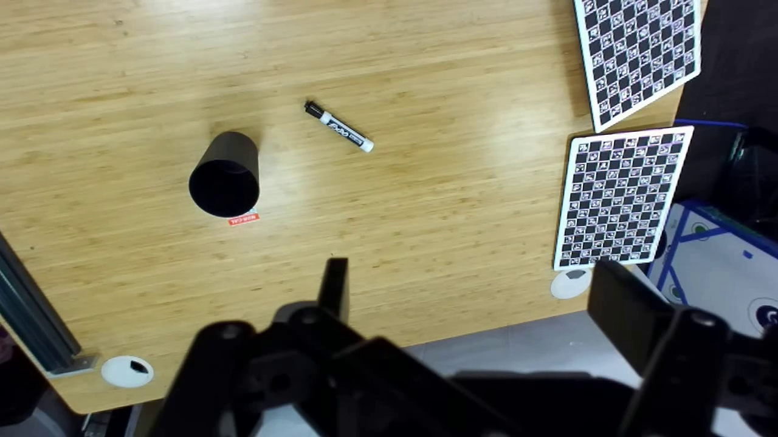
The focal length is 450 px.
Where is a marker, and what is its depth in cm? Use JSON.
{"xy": [355, 137], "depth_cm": 67.6}
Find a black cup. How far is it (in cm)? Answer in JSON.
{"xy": [225, 175], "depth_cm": 65.8}
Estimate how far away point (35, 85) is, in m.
0.586
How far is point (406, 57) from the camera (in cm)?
64.6
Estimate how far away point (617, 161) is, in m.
0.780
